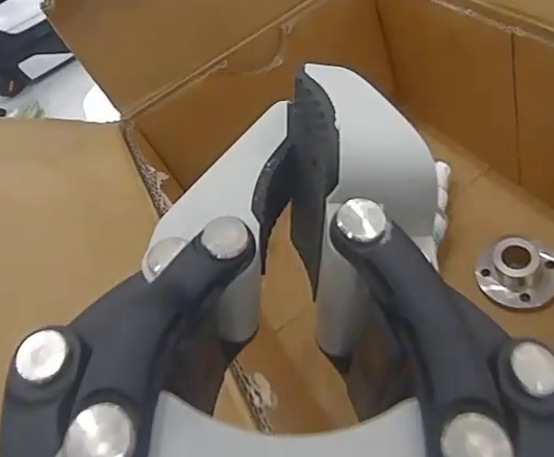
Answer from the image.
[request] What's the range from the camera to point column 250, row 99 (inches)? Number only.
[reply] 15.4
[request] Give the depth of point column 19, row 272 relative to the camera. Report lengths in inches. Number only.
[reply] 8.8
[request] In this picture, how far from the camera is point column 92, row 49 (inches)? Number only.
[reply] 12.6
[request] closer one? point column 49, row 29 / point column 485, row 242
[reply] point column 485, row 242
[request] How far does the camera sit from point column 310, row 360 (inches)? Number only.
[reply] 15.0
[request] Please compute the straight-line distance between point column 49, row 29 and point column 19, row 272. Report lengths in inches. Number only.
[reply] 85.9
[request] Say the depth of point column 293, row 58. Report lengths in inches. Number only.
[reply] 15.2
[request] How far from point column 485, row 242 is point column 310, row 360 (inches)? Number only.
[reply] 6.0
